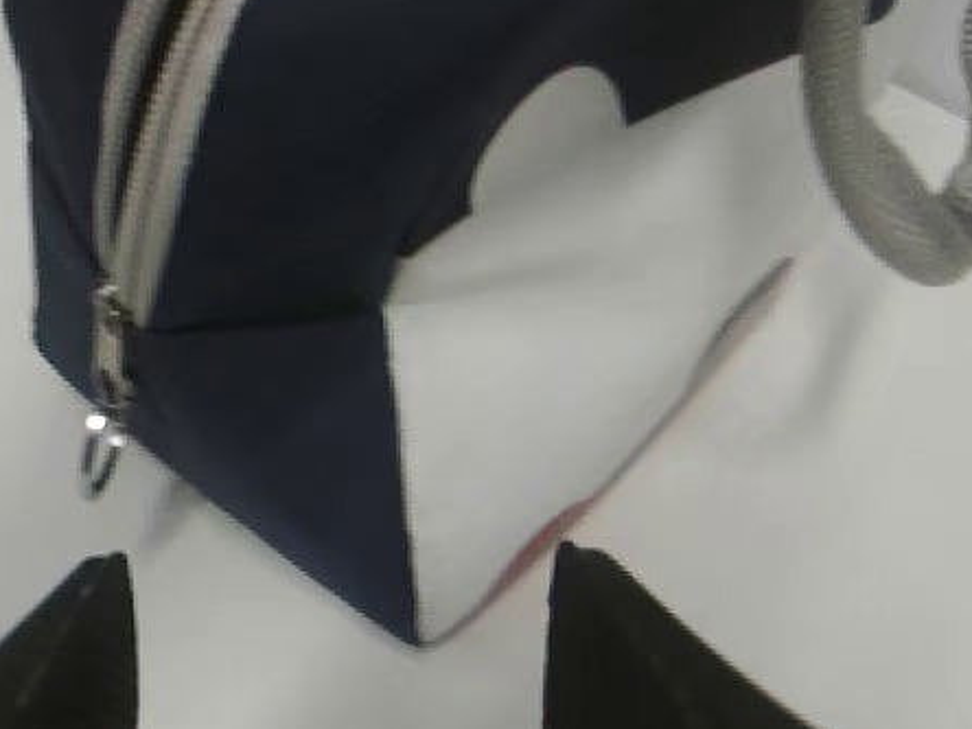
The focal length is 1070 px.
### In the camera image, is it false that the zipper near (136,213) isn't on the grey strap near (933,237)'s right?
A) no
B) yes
A) no

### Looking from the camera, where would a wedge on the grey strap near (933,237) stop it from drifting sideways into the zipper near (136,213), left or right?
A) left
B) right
A) left

